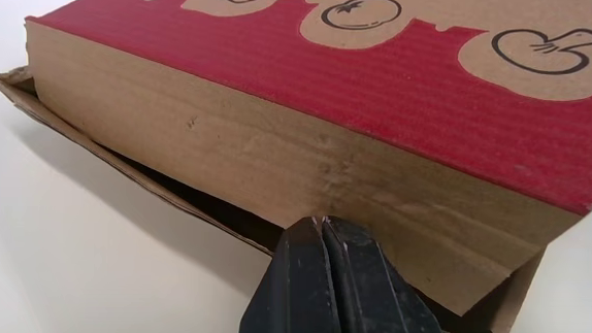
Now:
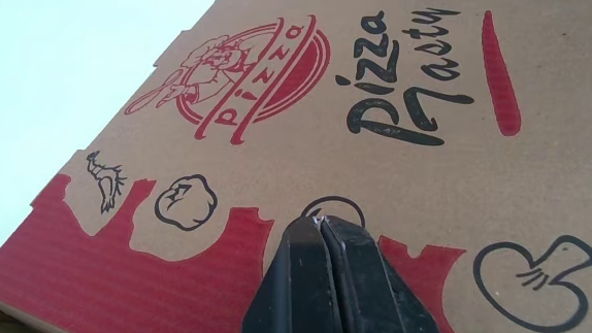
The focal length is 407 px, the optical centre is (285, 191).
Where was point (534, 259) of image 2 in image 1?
[549, 38]
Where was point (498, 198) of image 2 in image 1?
[527, 7]
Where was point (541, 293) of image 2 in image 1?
[549, 55]
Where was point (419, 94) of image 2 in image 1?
out of view
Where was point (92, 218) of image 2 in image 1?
out of view
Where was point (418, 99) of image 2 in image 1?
out of view
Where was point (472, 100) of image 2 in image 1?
out of view
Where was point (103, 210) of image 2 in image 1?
out of view
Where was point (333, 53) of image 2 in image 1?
out of view
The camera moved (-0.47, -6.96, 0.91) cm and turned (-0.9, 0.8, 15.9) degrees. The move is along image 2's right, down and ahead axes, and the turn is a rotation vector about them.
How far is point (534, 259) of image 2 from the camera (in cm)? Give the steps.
In image 1: (549, 38)
Lens distortion: small
Without the rotation = (549, 38) rotated by (0.9, -0.8, -15.9) degrees = (490, -34)
Parallax in y = -34 − 259 = -293 px
Pixels from centre = -34 − 191 = -225 px
Depth = (focal length × move down − pixels from centre × move ahead) / parallax = (407 × (-6.96) − (-225) × 0.91) / (-293) = (-2832.72 − (-204.75)) / (-293) = -2627.97 / (-293) = 9.0 cm
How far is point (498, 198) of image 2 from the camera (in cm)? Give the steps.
In image 1: (527, 7)
Lens distortion: small
Without the rotation = (527, 7) rotated by (0.9, -0.8, -15.9) degrees = (461, -58)
Parallax in y = -58 − 198 = -256 px
Pixels from centre = -58 − 191 = -249 px
Depth = (focal length × move down − pixels from centre × move ahead) / parallax = (407 × (-6.96) − (-249) × 0.91) / (-256) = (-2832.72 − (-226.59)) / (-256) = -2606.13 / (-256) = 10.2 cm
